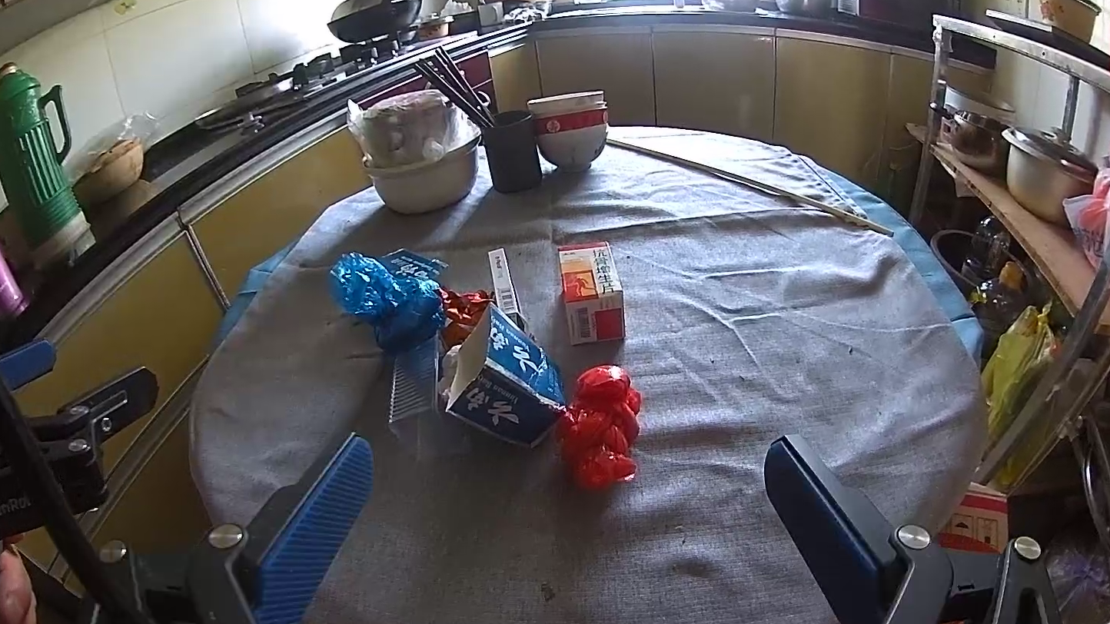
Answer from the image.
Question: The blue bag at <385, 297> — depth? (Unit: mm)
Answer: 343 mm

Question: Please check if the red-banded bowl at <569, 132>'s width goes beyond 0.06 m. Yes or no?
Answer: Yes

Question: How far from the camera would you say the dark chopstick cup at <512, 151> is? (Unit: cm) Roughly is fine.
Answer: 63 cm

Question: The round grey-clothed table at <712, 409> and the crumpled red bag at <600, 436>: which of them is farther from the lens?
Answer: The round grey-clothed table

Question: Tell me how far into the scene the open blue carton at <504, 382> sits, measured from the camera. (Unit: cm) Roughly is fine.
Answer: 29 cm

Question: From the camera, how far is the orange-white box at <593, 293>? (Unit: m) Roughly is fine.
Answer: 0.37 m

